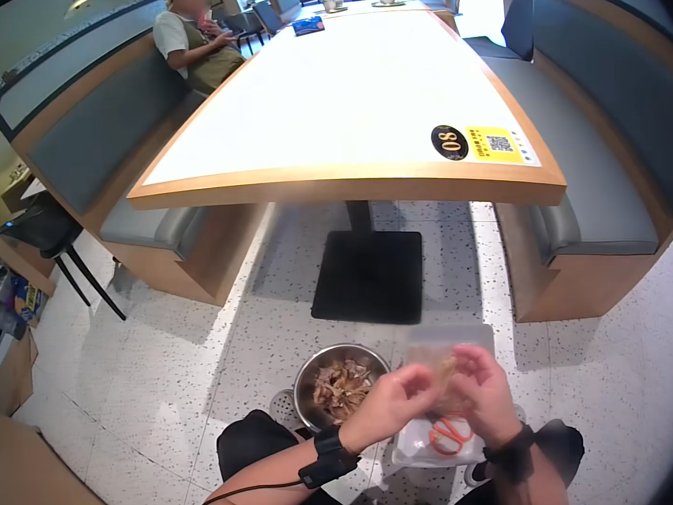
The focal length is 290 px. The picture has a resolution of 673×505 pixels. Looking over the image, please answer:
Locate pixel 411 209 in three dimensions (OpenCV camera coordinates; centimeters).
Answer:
(32.1, -17.6, 119.3)

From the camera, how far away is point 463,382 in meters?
0.315

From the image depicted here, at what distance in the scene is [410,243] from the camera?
43.80 inches

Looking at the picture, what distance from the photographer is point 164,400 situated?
0.872 metres

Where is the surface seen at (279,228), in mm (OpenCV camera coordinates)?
(-250, -108, 1261)

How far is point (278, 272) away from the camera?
114.1cm

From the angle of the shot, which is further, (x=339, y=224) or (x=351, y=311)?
(x=339, y=224)

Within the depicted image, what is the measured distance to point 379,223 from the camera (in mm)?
1183

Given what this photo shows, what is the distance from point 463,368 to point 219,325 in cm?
93.7

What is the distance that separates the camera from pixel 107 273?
127.9cm

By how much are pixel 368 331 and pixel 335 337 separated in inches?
4.40

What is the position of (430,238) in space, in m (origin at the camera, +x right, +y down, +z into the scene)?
(0.368, -0.053, 1.093)

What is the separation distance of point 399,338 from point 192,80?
1356 millimetres

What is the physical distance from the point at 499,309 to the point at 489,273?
0.139m

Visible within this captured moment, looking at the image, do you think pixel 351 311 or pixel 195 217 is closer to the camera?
pixel 195 217

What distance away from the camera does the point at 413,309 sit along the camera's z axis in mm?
954

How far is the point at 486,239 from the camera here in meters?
1.038

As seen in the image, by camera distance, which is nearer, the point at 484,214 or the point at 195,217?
the point at 195,217

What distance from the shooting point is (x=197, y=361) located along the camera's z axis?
0.962 meters

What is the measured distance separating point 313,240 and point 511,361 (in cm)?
90.3

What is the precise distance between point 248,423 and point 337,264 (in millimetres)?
746
